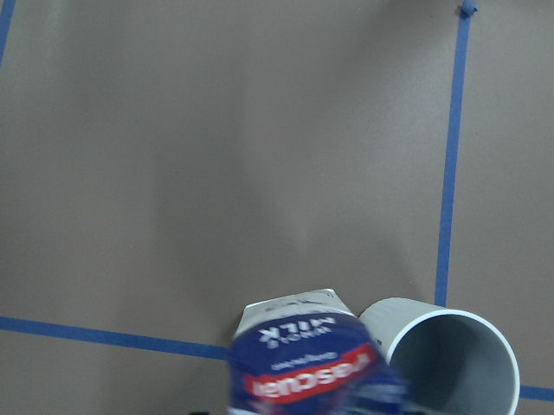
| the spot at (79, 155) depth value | 33 cm |
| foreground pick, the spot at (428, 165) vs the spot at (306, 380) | the spot at (306, 380) |
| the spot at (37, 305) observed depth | 31 cm |
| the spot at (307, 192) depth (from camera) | 33 cm |
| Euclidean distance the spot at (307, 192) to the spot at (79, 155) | 19 cm |
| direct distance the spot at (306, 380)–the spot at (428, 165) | 22 cm |
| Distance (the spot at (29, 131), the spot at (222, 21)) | 18 cm |
